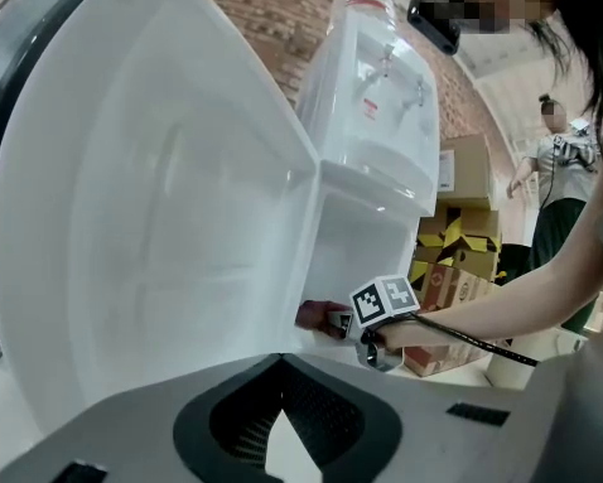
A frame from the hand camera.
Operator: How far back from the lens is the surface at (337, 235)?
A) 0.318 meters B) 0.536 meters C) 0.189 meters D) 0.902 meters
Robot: B
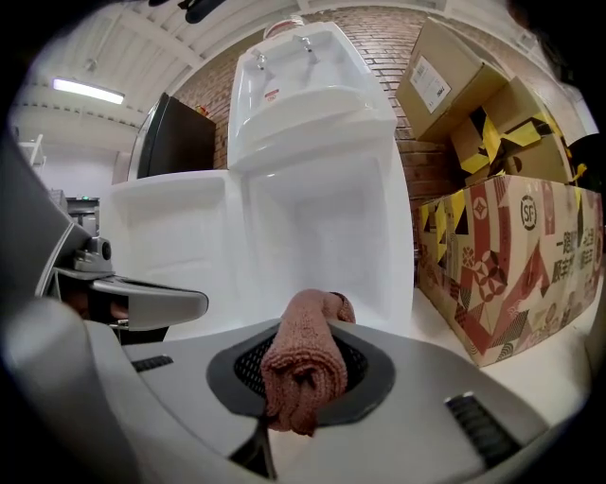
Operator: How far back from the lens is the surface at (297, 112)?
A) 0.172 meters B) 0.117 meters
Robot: A
